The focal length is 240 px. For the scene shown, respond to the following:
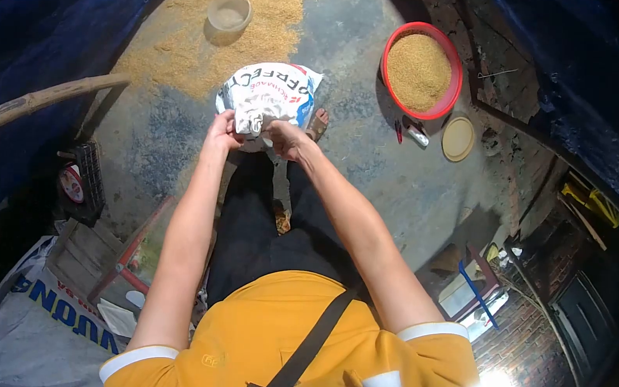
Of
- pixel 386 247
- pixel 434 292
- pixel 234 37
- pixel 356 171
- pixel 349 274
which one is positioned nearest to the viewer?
pixel 386 247

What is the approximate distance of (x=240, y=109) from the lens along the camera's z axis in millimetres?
444

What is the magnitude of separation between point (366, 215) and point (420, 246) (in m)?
1.46

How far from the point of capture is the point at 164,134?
3.317ft

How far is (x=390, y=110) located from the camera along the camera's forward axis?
3.612ft

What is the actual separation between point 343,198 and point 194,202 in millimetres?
235

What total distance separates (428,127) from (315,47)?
71.6cm

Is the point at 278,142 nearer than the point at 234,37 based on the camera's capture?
Yes

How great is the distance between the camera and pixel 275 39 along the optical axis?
855 millimetres

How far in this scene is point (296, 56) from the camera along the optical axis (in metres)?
0.92

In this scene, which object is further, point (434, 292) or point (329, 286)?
point (434, 292)

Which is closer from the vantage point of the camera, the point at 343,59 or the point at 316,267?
the point at 316,267

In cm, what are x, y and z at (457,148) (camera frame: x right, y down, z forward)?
(90.8, -25.5, 123.2)

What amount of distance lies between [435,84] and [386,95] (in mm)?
265

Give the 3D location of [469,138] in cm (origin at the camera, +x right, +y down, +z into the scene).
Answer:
(99.8, -32.1, 121.1)

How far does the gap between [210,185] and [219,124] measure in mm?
139

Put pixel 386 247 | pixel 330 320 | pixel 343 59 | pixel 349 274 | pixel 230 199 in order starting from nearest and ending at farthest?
1. pixel 330 320
2. pixel 386 247
3. pixel 349 274
4. pixel 230 199
5. pixel 343 59

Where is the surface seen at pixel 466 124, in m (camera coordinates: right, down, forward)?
(0.954, -0.397, 1.168)

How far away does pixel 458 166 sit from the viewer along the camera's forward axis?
1.31m

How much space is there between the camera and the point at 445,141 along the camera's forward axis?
3.953 feet

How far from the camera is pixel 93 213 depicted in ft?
3.43

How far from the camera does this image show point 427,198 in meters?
1.38

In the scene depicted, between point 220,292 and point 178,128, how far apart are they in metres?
0.91
